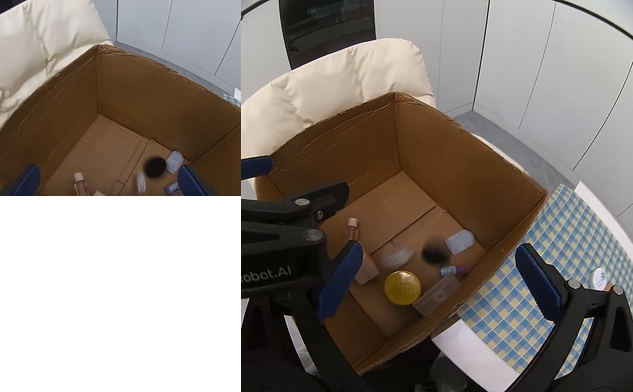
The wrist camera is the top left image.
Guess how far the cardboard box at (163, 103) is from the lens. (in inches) 11.9 inches.
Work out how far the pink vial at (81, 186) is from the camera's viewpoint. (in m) 0.303 meters.
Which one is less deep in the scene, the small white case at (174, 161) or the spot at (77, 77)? The spot at (77, 77).
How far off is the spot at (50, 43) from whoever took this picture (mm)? 348 millimeters.
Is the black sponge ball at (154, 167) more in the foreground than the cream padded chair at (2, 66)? No.
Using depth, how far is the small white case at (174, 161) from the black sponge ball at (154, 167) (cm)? 5.2 centimeters.
